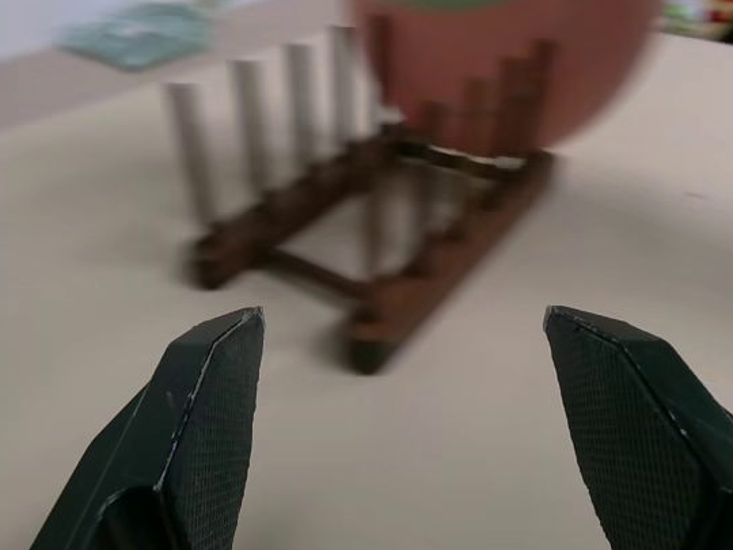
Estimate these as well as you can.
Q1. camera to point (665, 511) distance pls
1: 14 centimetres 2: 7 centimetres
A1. 2

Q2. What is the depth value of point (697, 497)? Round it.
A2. 6 centimetres.

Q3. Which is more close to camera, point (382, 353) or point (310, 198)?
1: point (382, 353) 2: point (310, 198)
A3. 1

